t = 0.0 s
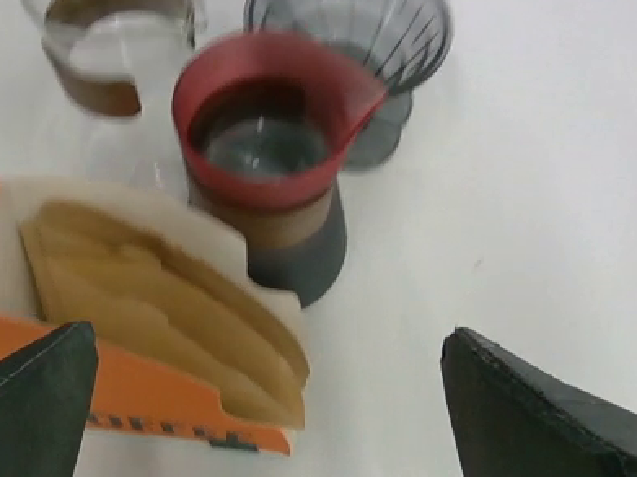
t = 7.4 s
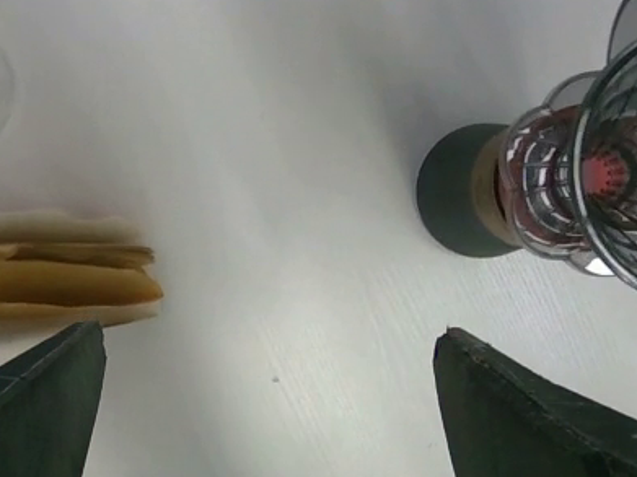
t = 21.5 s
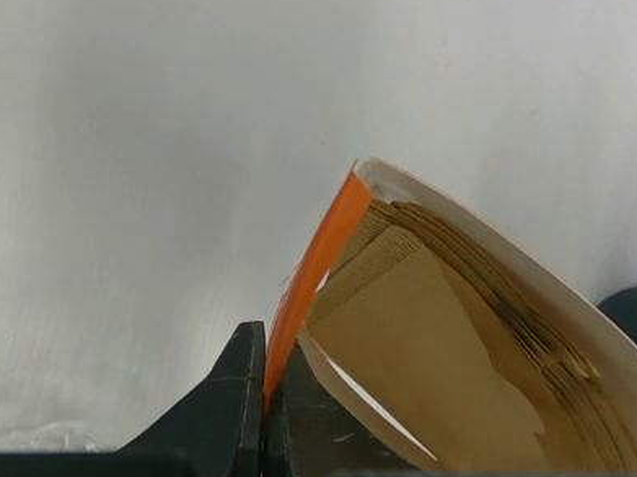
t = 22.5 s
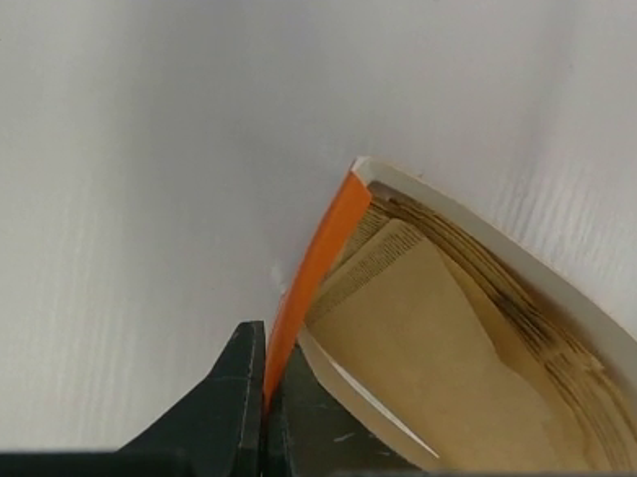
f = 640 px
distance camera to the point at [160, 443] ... 7.9 cm
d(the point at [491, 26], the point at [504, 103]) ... 2.7 cm
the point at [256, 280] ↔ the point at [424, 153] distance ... 7.8 cm
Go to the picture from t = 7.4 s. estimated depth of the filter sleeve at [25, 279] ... 31.6 cm
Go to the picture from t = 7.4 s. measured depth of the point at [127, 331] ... 41.3 cm
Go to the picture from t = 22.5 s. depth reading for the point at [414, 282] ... 23.5 cm
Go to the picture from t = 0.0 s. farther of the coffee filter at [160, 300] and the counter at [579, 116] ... the counter
